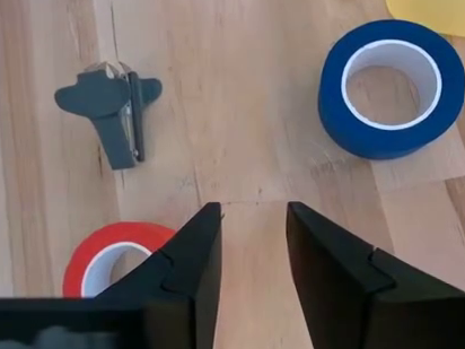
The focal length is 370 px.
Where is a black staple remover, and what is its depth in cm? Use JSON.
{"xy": [112, 107], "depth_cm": 17.2}
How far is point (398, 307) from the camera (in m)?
0.06
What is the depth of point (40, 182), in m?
0.21
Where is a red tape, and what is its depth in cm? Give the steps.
Location: (110, 259)
Edges: (63, 287), (149, 222)
Size in pixels = √((149 - 63)² + (287 - 222)²) = 108 px
True size ≈ 5.1 cm
Distance from the camera = focal length × true size / size in pixels = 370 × 5.1 / 108 = 17.5 cm
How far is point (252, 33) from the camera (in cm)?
20.4
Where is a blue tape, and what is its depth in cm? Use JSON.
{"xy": [392, 89], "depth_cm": 18.4}
